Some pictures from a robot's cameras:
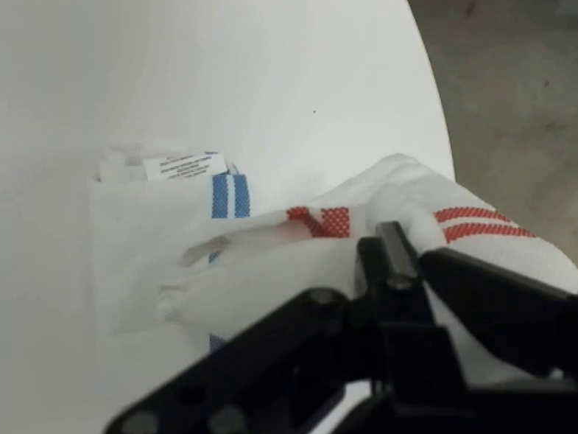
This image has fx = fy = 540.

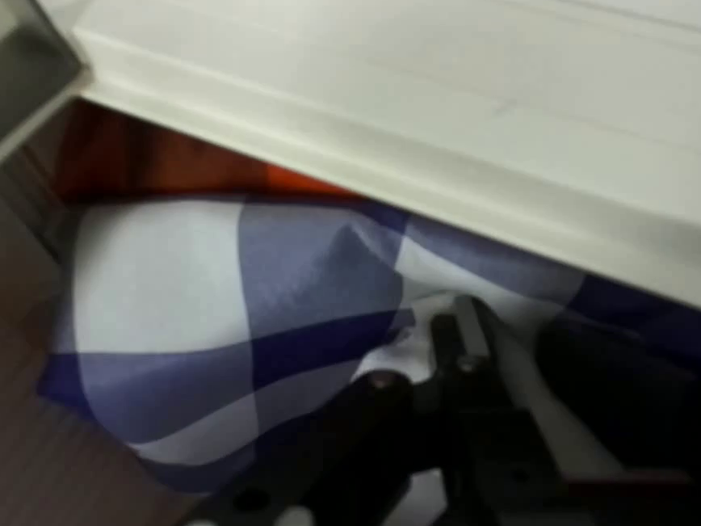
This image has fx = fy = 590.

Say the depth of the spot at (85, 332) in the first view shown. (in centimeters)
34.5 centimetres
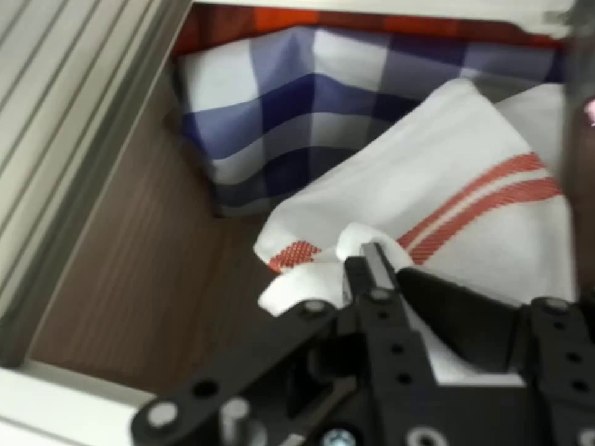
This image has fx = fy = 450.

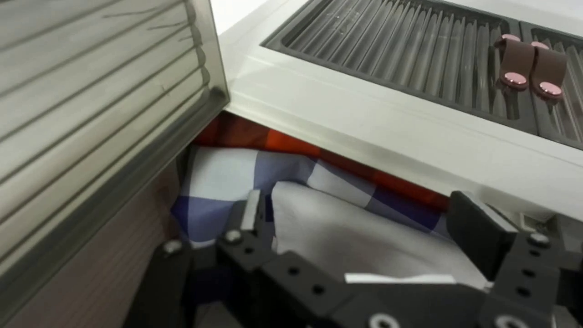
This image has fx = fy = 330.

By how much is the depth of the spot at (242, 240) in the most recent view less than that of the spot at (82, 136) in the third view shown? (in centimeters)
11.3 centimetres
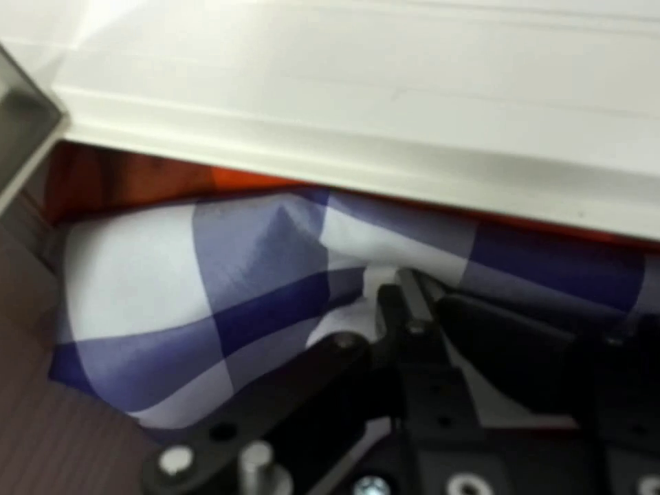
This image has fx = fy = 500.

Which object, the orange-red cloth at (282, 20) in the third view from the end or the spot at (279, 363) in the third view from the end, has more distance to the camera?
the orange-red cloth at (282, 20) in the third view from the end
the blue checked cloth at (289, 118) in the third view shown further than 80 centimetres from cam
no
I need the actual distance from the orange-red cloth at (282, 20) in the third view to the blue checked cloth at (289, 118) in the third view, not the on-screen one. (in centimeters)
6.9 centimetres
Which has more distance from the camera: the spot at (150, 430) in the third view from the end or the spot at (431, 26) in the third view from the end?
the spot at (431, 26) in the third view from the end
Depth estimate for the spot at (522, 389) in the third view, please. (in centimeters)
8.7 centimetres
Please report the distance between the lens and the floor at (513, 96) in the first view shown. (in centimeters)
146.9 centimetres
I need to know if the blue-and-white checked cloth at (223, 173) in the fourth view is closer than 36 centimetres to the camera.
yes
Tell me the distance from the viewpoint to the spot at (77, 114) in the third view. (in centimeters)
22.3 centimetres
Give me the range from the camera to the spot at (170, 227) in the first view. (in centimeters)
31.1 centimetres
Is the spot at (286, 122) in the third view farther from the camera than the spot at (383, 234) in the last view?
yes
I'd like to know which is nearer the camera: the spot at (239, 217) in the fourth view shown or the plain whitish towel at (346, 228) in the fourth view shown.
the spot at (239, 217) in the fourth view shown
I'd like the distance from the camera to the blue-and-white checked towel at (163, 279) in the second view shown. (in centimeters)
17.3 centimetres
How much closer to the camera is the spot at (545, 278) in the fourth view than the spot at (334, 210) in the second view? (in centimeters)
7.2 centimetres
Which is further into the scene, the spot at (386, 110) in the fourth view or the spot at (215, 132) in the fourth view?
the spot at (215, 132) in the fourth view
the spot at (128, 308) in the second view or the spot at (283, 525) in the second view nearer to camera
the spot at (283, 525) in the second view
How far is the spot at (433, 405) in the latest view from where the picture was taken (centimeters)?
9.3 centimetres
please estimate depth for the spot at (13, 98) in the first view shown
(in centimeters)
30.9 centimetres
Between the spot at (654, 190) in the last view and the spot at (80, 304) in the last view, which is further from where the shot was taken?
the spot at (80, 304) in the last view
